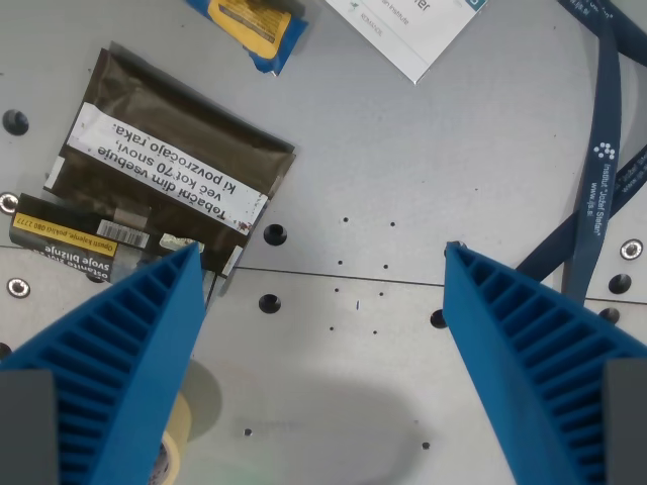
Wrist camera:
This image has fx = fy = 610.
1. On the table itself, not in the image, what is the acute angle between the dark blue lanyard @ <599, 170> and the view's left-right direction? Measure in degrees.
Approximately 87 degrees
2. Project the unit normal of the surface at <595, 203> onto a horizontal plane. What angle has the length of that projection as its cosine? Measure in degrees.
Approximately 71 degrees
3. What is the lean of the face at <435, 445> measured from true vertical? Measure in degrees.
Approximately 90 degrees
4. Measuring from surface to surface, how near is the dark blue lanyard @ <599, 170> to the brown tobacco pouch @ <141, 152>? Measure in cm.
Approximately 20.6 cm
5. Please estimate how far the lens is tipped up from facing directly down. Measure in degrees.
Approximately 24 degrees
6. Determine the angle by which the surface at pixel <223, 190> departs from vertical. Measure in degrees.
Approximately 89 degrees
